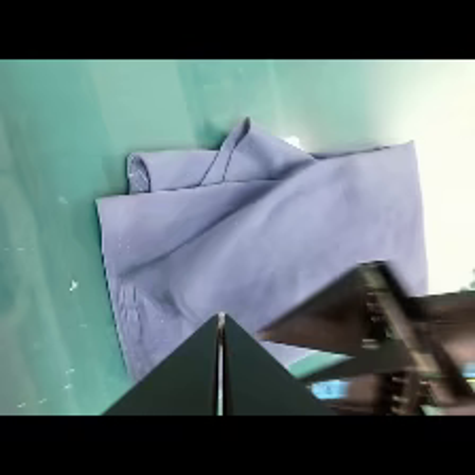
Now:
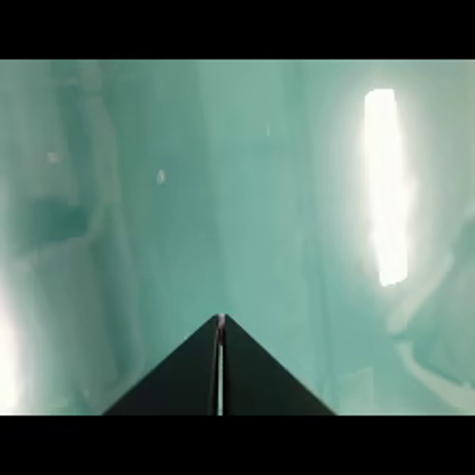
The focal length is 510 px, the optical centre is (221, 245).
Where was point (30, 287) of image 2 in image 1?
out of view
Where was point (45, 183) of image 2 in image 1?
out of view
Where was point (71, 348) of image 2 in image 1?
out of view
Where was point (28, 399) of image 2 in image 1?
out of view
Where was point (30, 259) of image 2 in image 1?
out of view
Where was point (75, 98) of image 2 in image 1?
out of view
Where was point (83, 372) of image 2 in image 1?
out of view
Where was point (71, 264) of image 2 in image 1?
out of view
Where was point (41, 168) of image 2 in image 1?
out of view
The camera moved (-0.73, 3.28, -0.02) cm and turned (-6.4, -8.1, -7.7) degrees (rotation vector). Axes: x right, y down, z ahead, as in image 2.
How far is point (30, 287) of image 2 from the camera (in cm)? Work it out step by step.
Same point in image 1: out of view, so can't triangulate
Depth by eye ~ 36.4 cm
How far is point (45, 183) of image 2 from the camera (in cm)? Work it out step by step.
Same point in image 1: out of view, so can't triangulate
Depth by eye ~ 35.4 cm
